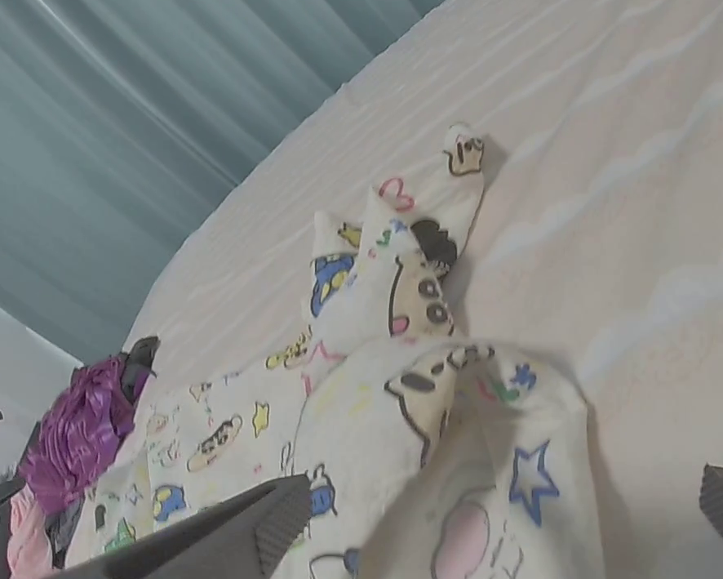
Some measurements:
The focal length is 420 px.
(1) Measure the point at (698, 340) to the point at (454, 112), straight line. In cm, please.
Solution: Approximately 31.6 centimetres
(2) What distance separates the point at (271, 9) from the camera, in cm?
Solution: Approximately 127.0 centimetres
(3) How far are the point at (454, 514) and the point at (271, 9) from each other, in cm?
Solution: Approximately 155.0 centimetres
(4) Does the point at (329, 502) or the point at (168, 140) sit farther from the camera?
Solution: The point at (168, 140)
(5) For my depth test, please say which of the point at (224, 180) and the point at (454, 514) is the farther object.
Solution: The point at (224, 180)
